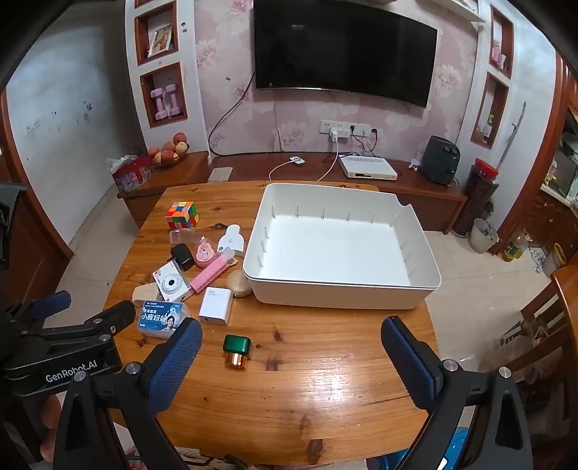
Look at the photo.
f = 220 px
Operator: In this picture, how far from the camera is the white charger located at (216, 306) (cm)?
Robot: It's 33.4 centimetres away.
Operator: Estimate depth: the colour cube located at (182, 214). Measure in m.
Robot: About 0.437 metres from the camera.
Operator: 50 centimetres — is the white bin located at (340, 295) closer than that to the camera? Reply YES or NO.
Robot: YES
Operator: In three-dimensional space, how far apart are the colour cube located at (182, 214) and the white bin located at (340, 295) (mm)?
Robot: Around 359 millimetres, point to point.
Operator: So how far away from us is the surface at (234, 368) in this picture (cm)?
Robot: The depth is 29.4 centimetres.
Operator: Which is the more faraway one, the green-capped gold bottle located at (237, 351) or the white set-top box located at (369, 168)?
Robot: The white set-top box is farther.
